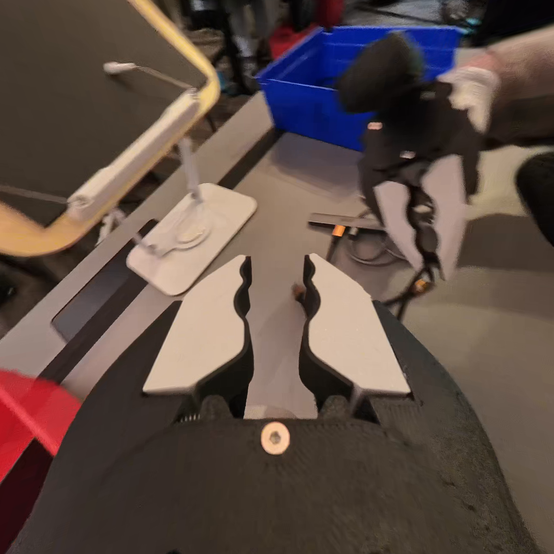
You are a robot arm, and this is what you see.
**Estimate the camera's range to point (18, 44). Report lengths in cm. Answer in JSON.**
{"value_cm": 23.6}

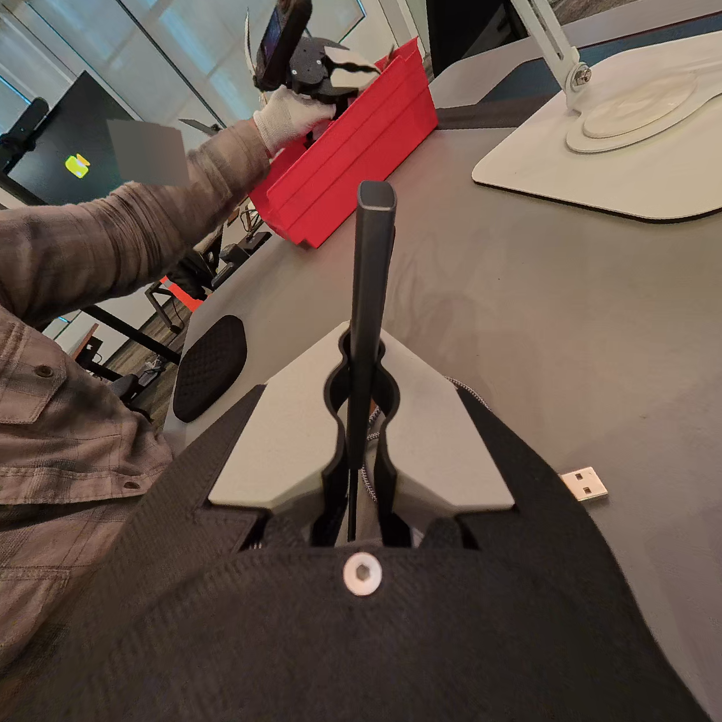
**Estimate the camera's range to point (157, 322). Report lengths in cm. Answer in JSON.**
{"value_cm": 435.5}

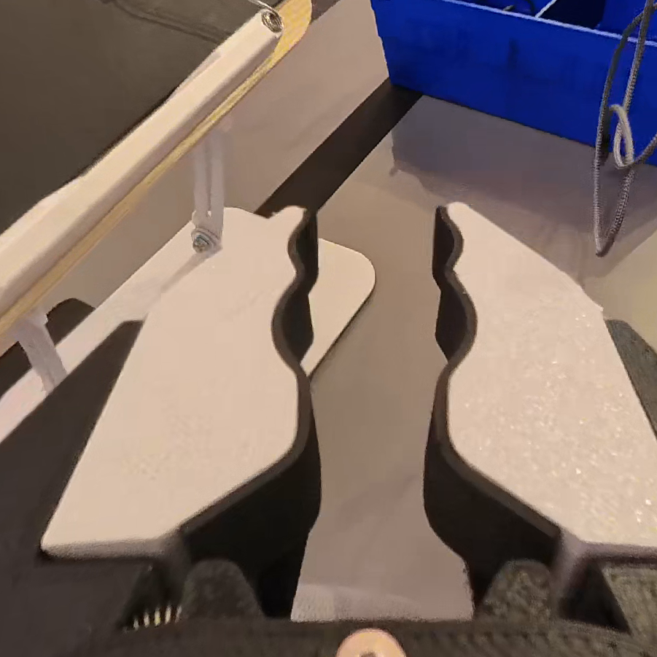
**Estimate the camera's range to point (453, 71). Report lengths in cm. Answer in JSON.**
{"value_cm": 47.8}

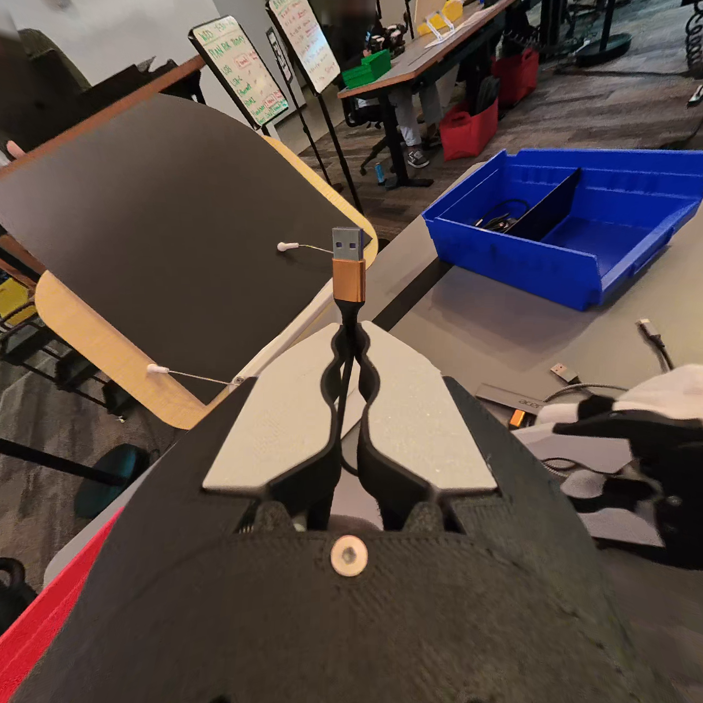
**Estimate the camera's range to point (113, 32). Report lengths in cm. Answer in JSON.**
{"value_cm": 288.6}

